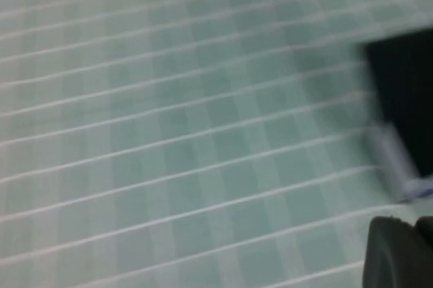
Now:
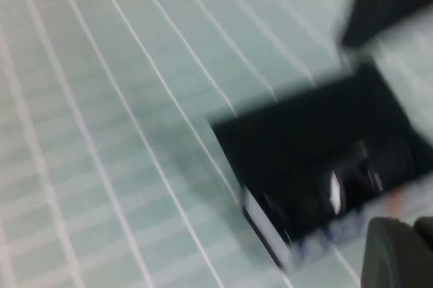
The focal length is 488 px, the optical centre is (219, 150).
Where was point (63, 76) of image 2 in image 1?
out of view
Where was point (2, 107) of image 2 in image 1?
[173, 19]
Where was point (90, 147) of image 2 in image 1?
[244, 65]
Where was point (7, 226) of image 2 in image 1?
[167, 120]
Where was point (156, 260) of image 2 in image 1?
[289, 171]
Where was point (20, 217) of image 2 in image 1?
[178, 115]
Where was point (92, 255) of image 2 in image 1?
[234, 157]
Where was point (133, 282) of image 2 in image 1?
[266, 186]
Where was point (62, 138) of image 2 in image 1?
[221, 54]
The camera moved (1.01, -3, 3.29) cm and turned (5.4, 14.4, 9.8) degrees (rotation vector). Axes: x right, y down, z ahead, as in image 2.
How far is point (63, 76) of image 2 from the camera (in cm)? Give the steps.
In image 1: out of view, so can't triangulate
Depth ≈ 52.0 cm
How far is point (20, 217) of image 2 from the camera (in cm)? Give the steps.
In image 1: (178, 115)
Lens distortion: small
With the camera's turn undone = (178, 115) rotated by (-5.4, -14.4, -9.8) degrees = (48, 179)
Shift in y = 179 - 217 = -38 px
Pixels from centre = 179 - 150 = 29 px
Depth = (focal length * move down - pixels from centre * move ahead) / shift = (488 * (-3) - 29 * 3.29) / (-38) = (-1464 - 95.41) / (-38) = -1559.41 / (-38) = 41.0 cm
